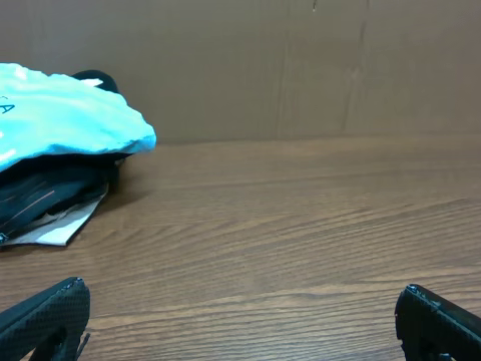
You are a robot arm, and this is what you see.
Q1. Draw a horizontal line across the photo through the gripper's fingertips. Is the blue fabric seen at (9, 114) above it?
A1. yes

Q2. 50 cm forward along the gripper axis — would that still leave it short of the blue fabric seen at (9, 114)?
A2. no

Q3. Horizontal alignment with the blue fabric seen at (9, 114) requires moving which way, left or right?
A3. left

